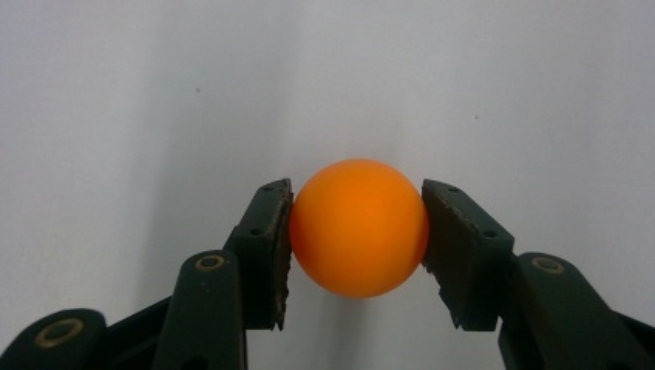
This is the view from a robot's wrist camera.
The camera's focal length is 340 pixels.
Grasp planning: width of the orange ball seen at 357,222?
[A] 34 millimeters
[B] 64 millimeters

[A]

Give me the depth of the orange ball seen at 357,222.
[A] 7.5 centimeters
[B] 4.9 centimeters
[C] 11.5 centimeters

[A]

